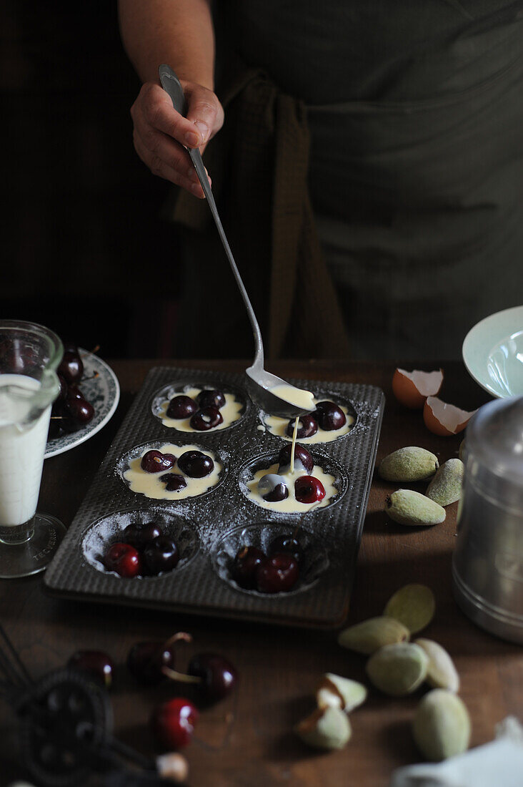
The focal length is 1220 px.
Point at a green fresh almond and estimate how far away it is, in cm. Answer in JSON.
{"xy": [373, 634], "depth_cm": 76.8}
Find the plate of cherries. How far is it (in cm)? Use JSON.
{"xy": [81, 400], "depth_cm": 97.5}
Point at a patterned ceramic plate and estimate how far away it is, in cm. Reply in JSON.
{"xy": [98, 399], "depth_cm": 101.1}
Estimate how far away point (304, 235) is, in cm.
123.2
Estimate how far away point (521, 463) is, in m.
0.727
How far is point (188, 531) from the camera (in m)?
0.853
